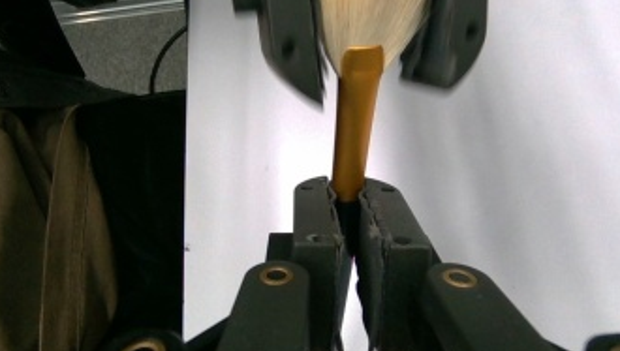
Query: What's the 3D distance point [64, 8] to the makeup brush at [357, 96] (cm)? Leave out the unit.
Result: 126.3
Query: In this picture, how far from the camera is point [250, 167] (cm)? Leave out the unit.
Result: 21.9
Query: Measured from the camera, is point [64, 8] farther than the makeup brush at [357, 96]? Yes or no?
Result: Yes
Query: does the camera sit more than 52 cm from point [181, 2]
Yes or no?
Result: Yes
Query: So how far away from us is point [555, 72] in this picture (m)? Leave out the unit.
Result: 0.230
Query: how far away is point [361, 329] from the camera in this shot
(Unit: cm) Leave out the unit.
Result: 18.3
